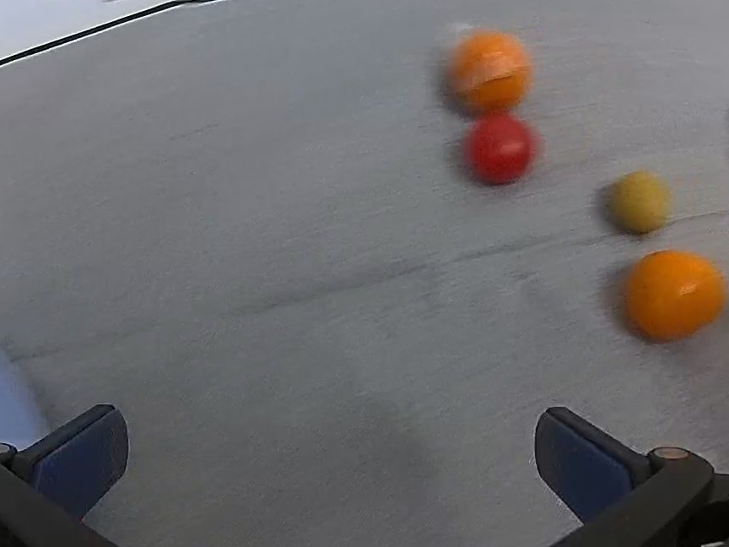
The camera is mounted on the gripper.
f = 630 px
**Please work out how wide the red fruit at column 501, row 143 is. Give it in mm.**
29

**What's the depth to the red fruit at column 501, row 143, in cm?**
25.4

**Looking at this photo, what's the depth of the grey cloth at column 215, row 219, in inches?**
10.7

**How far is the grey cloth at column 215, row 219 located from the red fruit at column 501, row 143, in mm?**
127

